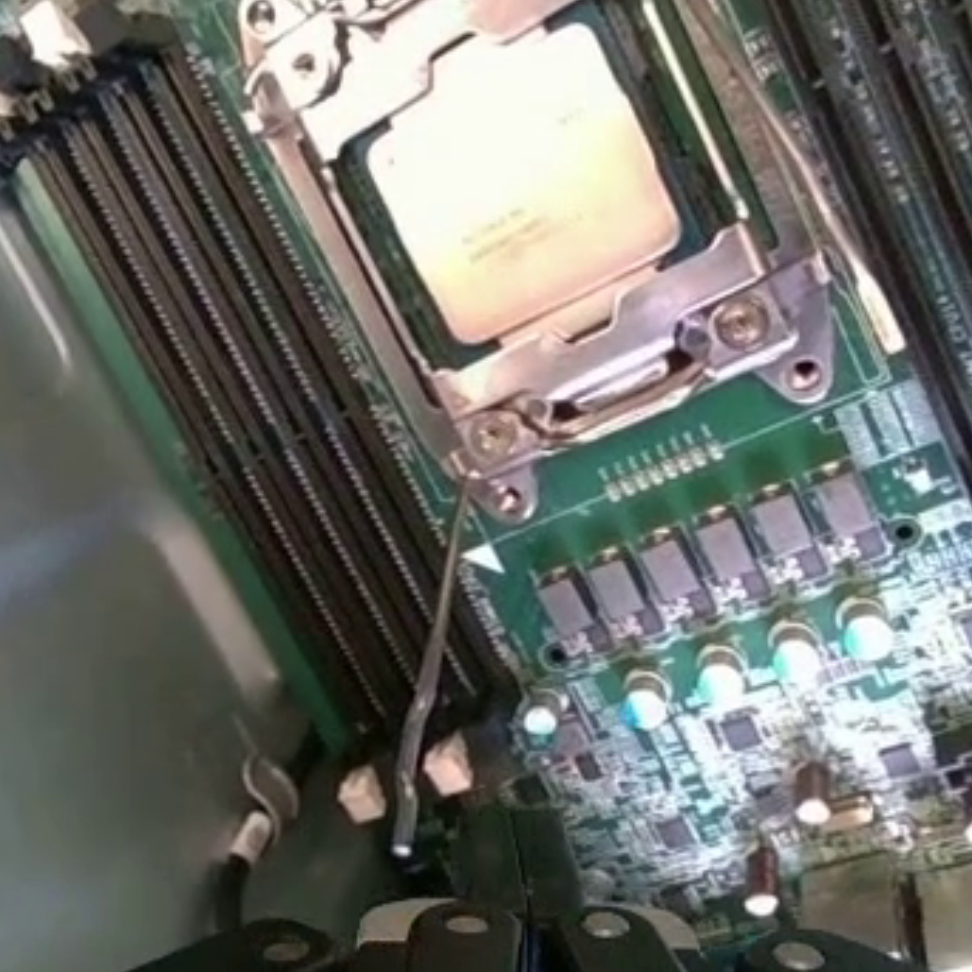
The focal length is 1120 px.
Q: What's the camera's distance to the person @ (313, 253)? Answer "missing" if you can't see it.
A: missing
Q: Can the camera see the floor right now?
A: No
